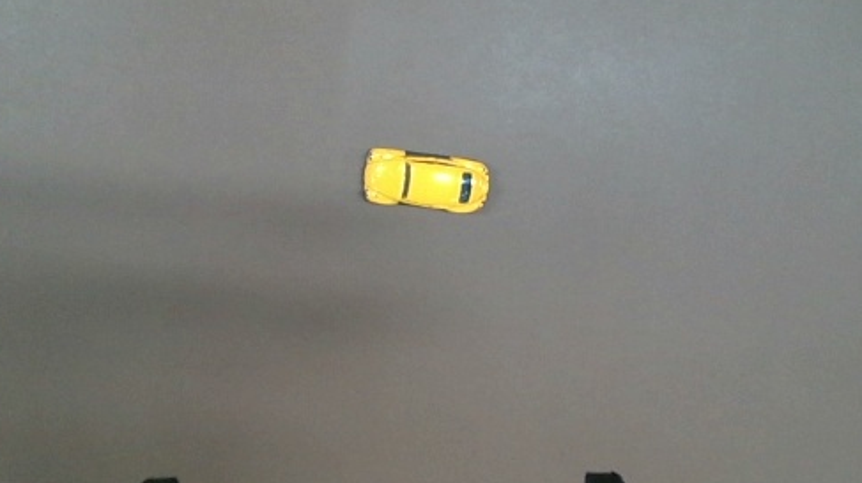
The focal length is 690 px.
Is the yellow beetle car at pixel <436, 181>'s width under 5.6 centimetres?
Yes

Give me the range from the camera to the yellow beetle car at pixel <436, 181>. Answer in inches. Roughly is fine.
Depth: 22 inches.

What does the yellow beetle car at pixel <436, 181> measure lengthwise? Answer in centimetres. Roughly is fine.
It measures roughly 10 centimetres.

